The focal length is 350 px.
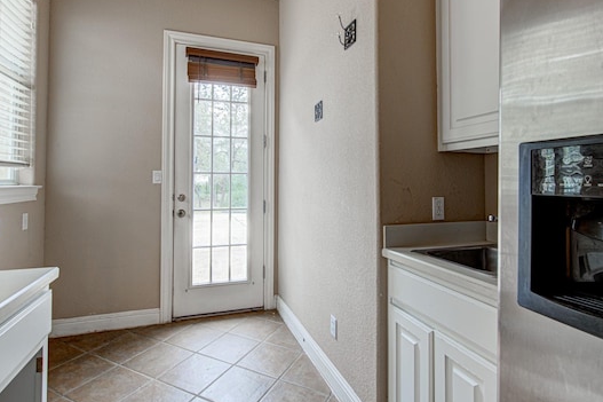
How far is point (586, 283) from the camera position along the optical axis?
689 millimetres

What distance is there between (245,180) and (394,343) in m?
2.14

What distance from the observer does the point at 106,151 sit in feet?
9.64

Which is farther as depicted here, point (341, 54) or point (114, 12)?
point (114, 12)

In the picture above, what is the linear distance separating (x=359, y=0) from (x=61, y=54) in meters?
2.45

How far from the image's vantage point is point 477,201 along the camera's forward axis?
5.77ft

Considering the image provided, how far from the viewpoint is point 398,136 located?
5.21ft

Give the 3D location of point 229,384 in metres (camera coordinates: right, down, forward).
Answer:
(-0.43, 1.10, 2.16)

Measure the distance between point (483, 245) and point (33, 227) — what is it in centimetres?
301

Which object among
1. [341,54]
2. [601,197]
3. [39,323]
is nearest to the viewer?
[601,197]

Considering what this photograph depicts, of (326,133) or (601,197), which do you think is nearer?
(601,197)

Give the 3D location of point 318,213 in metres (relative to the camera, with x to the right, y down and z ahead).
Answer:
(0.12, 0.08, 2.32)

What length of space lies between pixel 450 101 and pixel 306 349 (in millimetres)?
1905

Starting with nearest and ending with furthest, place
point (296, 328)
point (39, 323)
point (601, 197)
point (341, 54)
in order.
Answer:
1. point (601, 197)
2. point (39, 323)
3. point (341, 54)
4. point (296, 328)

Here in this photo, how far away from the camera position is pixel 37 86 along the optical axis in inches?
104

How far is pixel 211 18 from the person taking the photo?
316cm

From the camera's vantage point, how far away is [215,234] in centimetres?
322

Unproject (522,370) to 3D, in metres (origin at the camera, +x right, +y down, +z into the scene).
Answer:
(0.48, 0.37, 0.75)

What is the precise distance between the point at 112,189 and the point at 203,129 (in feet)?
2.90

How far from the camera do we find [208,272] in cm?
322

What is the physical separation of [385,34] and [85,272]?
9.39ft

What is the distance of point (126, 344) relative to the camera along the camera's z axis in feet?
8.99

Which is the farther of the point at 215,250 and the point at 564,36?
the point at 215,250
